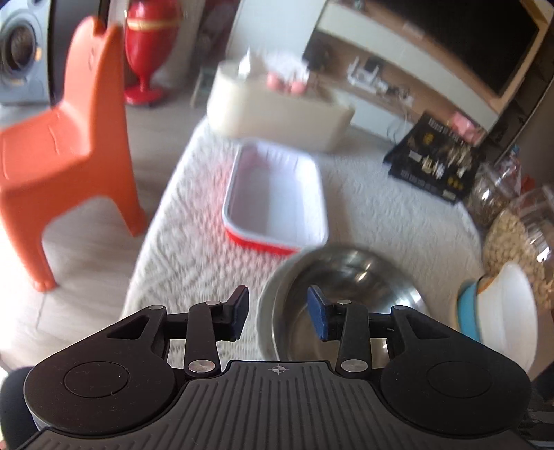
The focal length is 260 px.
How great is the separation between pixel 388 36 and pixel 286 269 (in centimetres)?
169.9

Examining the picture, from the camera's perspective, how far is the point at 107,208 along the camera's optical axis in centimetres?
69.0

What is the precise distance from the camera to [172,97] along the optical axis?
1217 mm

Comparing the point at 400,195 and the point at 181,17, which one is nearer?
the point at 400,195

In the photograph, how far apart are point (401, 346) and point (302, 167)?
0.335m

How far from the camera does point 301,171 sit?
382 millimetres

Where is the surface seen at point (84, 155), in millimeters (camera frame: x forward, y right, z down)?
(406, -396, -149)

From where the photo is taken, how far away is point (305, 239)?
0.317m

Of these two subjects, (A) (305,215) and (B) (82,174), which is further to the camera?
(B) (82,174)

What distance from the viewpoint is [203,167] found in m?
0.341

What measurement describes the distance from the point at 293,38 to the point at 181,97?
733 millimetres

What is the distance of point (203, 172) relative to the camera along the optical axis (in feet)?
1.094

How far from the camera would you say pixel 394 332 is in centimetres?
8.1

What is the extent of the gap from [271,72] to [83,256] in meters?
0.662

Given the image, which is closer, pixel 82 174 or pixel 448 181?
pixel 82 174

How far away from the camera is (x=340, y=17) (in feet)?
3.611

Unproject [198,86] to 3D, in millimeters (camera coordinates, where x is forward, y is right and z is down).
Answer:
(1155, -412, -736)

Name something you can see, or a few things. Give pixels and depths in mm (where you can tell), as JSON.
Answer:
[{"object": "black box", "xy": [436, 159], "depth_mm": 480}, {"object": "steel bowl", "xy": [346, 277], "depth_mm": 218}, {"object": "red-and-white rectangular dish", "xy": [274, 201], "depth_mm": 343}, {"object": "white bowl", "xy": [512, 305]}, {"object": "beige box", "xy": [277, 107], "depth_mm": 361}, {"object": "orange chair", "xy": [69, 138], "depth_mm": 430}]
